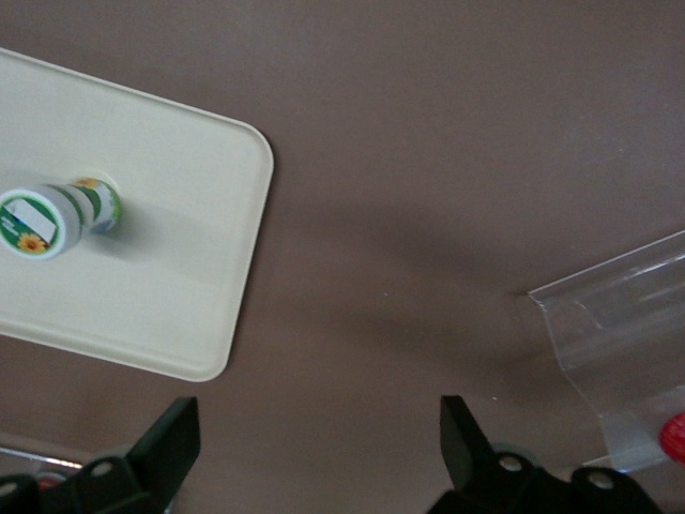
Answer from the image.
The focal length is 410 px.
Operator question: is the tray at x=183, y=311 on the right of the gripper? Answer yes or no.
no
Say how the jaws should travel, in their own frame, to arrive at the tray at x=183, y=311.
left 158 millimeters / down 34 millimeters / forward 258 millimeters
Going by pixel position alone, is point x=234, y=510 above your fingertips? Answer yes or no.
no
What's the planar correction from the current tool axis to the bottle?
left 209 millimeters / up 62 millimeters
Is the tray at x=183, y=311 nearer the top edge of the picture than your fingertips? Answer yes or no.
yes
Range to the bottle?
303 millimeters
